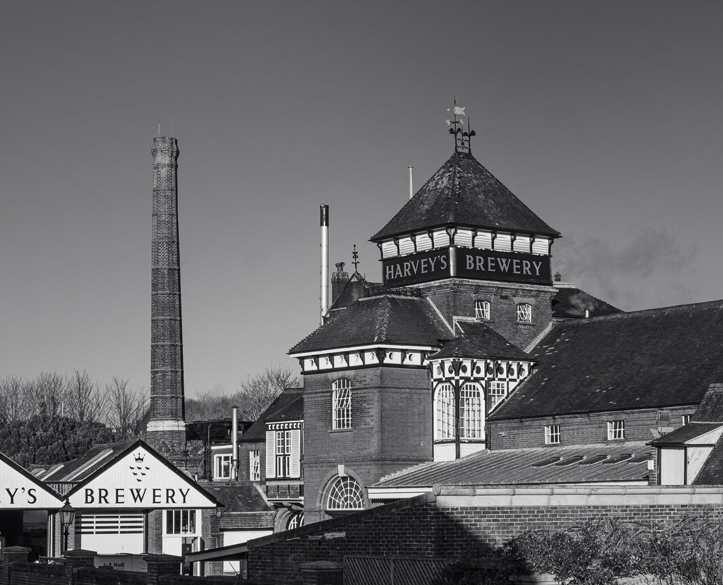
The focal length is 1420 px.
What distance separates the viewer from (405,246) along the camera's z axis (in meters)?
50.2

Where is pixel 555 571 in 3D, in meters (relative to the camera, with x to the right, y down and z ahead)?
(2.71, 3.91, 19.80)

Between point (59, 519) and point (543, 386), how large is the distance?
20513mm

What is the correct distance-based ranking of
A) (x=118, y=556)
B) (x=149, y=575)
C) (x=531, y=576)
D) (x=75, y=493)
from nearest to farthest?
(x=531, y=576)
(x=149, y=575)
(x=118, y=556)
(x=75, y=493)

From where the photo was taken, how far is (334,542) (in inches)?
1069

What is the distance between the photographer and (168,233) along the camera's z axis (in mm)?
67011

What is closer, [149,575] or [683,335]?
[149,575]

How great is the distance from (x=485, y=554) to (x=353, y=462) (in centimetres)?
2087

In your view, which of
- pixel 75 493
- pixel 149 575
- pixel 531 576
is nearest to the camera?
pixel 531 576

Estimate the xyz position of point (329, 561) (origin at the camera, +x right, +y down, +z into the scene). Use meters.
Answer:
(-0.56, 4.67, 24.56)

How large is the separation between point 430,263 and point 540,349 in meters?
4.79

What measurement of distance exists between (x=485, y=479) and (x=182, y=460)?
99.2 ft

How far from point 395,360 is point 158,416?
23.6 metres

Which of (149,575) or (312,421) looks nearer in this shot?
(149,575)

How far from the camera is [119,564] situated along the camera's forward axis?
4311cm

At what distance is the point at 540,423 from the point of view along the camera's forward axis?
145ft

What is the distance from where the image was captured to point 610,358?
149 ft

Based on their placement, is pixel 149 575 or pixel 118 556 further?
pixel 118 556

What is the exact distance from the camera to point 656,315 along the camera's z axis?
153 feet

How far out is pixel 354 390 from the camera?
46.6m

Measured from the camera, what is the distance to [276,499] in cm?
5542

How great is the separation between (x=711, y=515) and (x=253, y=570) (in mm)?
8930

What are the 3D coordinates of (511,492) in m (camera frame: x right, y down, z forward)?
(2.73, 3.65, 25.89)
